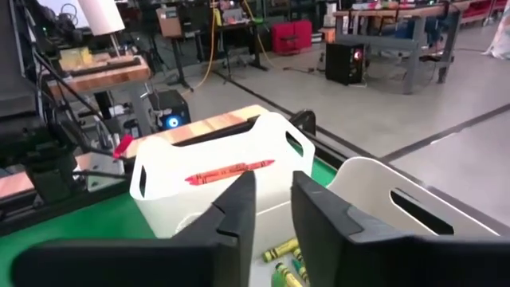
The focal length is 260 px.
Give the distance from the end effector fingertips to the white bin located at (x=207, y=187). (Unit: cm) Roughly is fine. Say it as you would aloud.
sixteen centimetres
